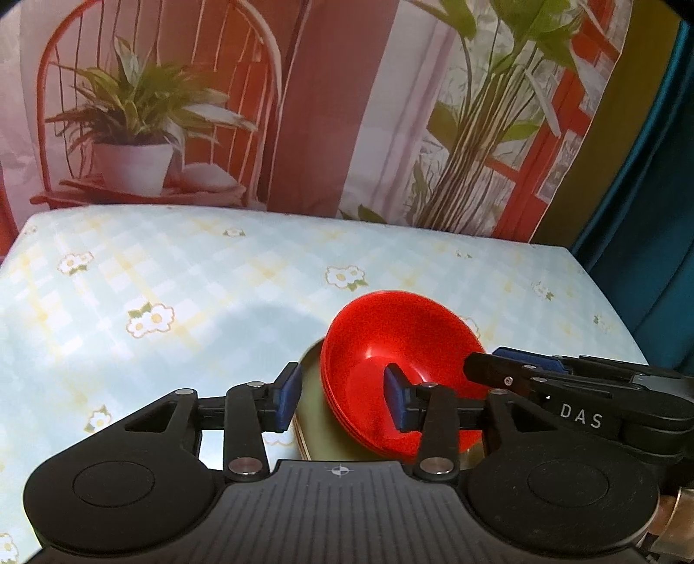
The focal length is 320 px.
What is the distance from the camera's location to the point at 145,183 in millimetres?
411

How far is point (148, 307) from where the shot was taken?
25.8cm

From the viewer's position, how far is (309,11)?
28.1 centimetres

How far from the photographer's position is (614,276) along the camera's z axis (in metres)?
0.556

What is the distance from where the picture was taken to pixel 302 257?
0.357 metres

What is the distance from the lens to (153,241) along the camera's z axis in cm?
32.2

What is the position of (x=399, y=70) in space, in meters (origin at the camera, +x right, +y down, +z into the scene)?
(0.077, -0.285, 0.350)

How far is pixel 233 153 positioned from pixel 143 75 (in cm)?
18.4

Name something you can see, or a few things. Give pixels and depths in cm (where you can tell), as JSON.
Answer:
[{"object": "table", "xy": [195, 282], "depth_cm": 29.5}, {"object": "teal curtain", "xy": [651, 174]}]

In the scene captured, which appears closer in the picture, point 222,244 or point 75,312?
point 75,312

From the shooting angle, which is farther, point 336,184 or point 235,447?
point 336,184

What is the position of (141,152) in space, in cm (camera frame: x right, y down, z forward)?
(-29.0, -19.8, 37.6)

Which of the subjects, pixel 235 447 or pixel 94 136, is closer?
pixel 235 447

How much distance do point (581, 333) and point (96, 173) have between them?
78.4cm

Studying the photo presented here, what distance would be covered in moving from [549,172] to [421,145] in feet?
0.849

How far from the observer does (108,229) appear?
0.322m

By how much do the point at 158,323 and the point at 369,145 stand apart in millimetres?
359

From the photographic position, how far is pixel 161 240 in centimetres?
32.6
